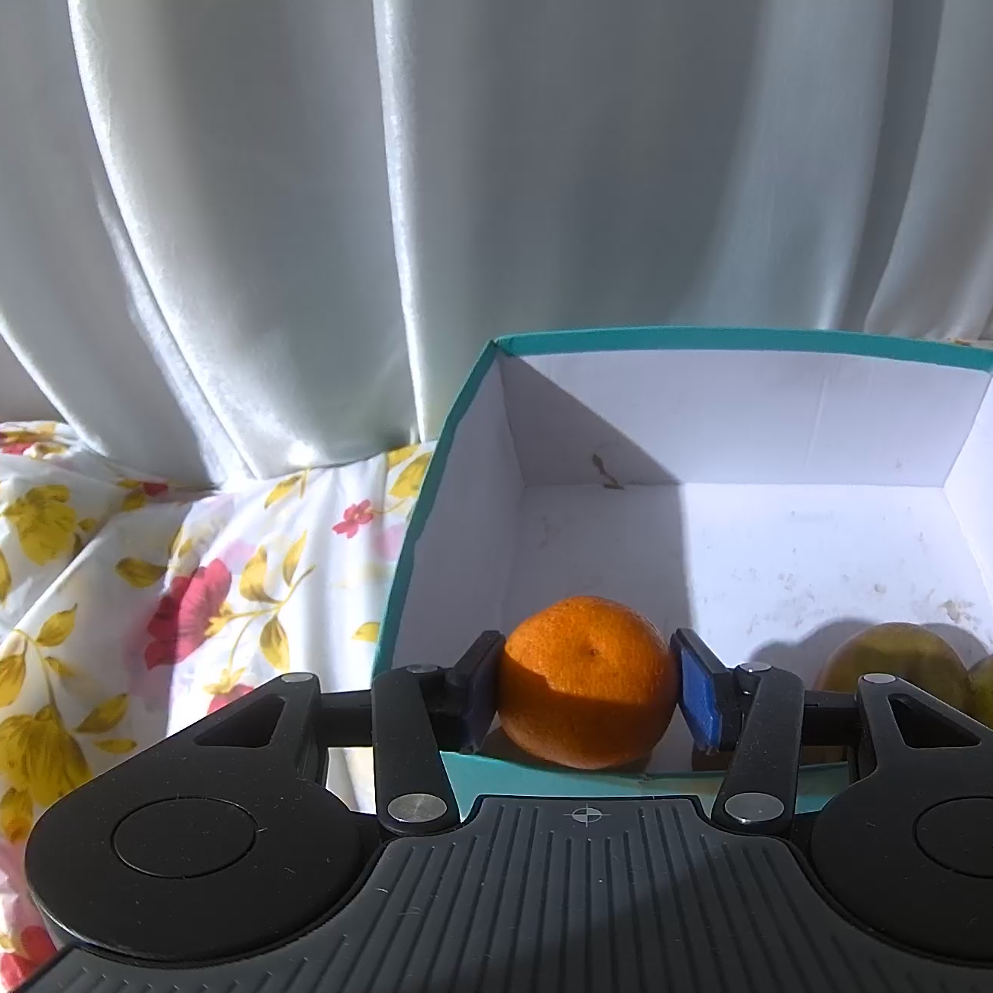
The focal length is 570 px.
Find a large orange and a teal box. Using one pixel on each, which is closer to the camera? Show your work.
Large orange: at (587, 677), depth ≈ 11.8 cm
Teal box: at (461, 428), depth ≈ 24.6 cm
Comparison: 11.8 < 24.6
Closer to the camera: large orange
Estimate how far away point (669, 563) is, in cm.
30.5
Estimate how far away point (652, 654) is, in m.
0.12
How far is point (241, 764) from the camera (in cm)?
6.2
